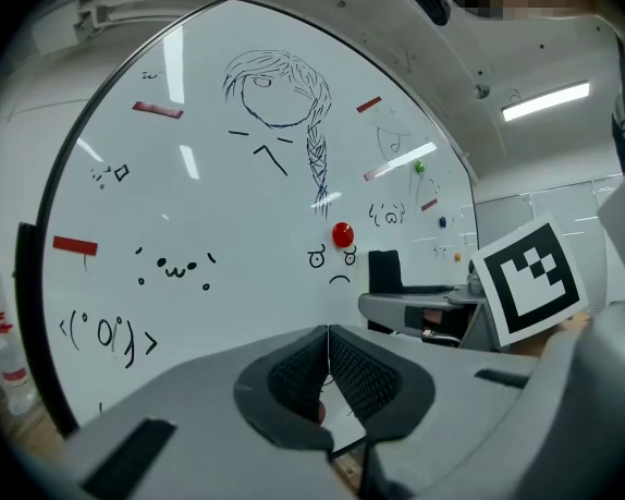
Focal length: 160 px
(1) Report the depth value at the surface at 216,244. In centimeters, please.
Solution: 13.3 cm
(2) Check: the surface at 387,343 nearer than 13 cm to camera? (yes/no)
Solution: Yes
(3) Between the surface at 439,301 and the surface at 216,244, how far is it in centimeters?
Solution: 19.0 cm
